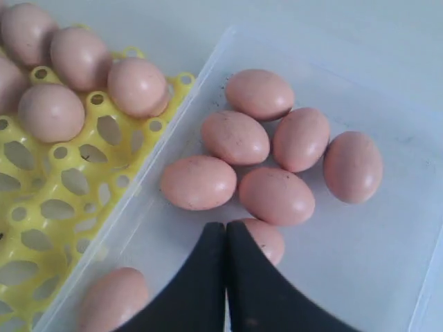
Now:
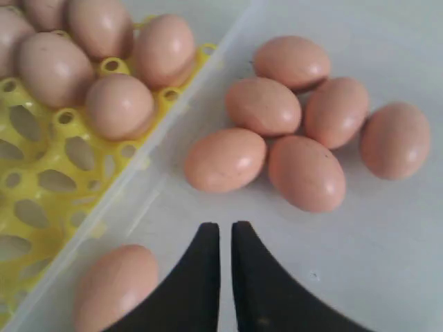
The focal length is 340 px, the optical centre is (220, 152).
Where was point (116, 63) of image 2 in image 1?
[101, 97]
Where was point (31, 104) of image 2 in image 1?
[25, 139]
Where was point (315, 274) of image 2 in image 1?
hidden
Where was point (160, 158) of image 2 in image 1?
[146, 185]
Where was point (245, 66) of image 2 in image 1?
[219, 91]
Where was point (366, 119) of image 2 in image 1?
[328, 145]
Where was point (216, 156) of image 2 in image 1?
[197, 187]
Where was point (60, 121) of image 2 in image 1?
[56, 156]
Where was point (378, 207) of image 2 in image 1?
[337, 222]
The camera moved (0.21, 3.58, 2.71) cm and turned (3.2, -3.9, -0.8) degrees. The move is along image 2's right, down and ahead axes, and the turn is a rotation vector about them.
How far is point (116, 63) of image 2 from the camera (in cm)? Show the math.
Same point in image 1: (101, 97)
Lens distortion: small
Corrected for the turn = (101, 97) rotated by (-3.2, 3.9, 0.8) degrees = (128, 116)
Disparity in y = 116 − 63 = 53 px
Pixels from centre = 116 − 152 = -36 px
Depth = (focal length × move down − pixels from centre × move ahead) / disparity = (340 × 3.58 − (-36) × 2.71) / 53 = (1217.2 − (-97.56)) / 53 = 1314.76 / 53 = 24.8 cm
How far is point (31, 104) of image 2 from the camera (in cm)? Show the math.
Same point in image 1: (25, 139)
Lens distortion: small
Corrected for the turn = (25, 139) rotated by (-3.2, 3.9, 0.8) degrees = (55, 156)
Disparity in y = 156 − 104 = 52 px
Pixels from centre = 156 − 152 = 4 px
Depth = (focal length × move down − pixels from centre × move ahead) / disparity = (340 × 3.58 − 4 × 2.71) / 52 = (1217.2 − 10.84) / 52 = 1206.36 / 52 = 23.2 cm
